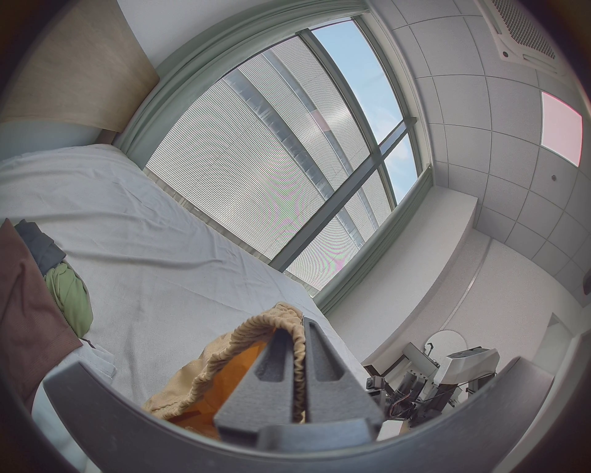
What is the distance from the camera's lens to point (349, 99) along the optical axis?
1158 mm

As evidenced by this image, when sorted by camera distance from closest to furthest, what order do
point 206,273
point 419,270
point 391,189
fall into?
point 206,273, point 419,270, point 391,189

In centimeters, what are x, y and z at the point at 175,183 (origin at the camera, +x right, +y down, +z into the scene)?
(-82.3, -36.0, 90.5)

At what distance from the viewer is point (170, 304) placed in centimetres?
33.0

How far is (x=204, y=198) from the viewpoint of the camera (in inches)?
41.39

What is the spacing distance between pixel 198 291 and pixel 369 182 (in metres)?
1.837

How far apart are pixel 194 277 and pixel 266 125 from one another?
1.122m

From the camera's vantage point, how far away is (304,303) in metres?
1.231

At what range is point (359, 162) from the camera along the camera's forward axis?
1.583 m

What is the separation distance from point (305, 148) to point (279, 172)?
0.321 meters

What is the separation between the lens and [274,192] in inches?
51.12

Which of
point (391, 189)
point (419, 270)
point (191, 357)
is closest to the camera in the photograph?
point (191, 357)

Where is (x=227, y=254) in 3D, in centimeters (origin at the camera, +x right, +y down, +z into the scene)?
(-39.8, 10.6, 89.3)

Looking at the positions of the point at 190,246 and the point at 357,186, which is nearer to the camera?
the point at 190,246

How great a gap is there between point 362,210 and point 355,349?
65.60 inches

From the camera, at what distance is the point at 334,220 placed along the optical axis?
1604 mm

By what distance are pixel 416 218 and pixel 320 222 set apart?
1675 mm

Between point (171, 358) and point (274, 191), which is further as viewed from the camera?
point (274, 191)

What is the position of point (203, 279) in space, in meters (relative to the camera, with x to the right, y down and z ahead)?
(-0.343, 0.159, 0.535)

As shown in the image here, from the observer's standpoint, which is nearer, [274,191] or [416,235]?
[274,191]

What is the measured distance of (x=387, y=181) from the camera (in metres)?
1.749

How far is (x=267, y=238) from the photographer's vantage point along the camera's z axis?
1452 mm

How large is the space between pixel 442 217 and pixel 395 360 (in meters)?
2.175
